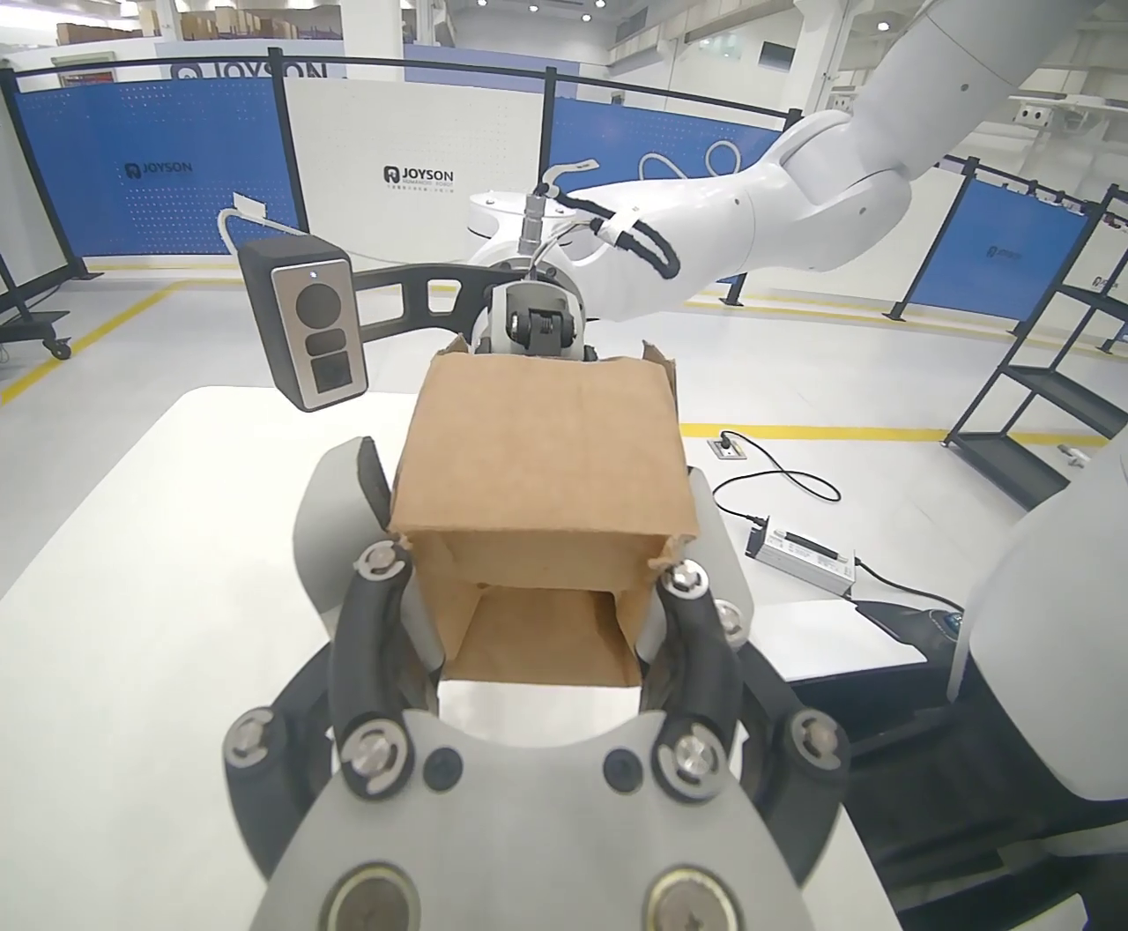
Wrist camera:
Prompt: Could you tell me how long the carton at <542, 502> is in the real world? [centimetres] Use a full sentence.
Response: A ruler laid along the carton at <542, 502> would read about 9.7 cm.

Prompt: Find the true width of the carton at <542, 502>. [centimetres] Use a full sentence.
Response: The breadth of the carton at <542, 502> is about 6.9 cm.

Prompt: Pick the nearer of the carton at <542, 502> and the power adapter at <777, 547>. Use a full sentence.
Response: In this photo, of the carton at <542, 502> and the power adapter at <777, 547>, the one closer to the camera is the carton.

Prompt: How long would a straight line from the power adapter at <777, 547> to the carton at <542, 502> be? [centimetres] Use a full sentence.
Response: The Euclidean distance from the power adapter at <777, 547> to the carton at <542, 502> measures 128.3 cm.

